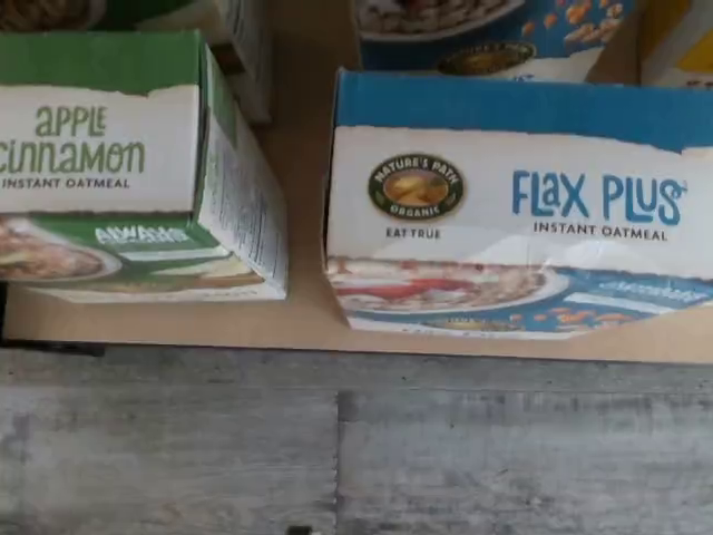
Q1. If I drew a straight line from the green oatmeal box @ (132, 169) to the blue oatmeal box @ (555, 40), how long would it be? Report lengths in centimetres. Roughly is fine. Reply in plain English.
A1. The distance is about 22cm.

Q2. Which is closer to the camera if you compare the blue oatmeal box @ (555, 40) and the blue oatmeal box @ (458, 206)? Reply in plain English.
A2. Closer: the blue oatmeal box @ (458, 206)

